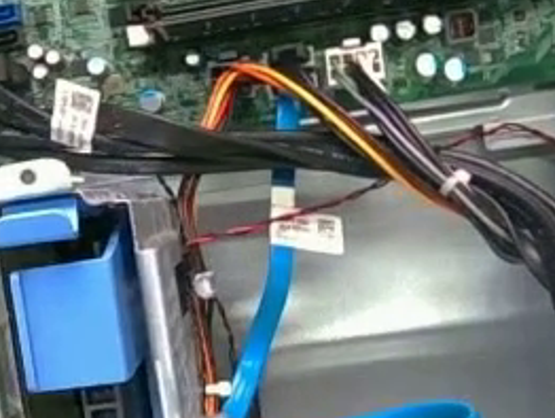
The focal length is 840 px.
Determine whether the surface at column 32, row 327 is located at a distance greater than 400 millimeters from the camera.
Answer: no
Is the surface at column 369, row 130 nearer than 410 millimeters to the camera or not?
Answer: yes
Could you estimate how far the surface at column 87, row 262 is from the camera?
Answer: 171 millimeters
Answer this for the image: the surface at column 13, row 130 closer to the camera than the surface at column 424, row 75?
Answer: yes
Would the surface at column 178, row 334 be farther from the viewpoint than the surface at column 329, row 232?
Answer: no
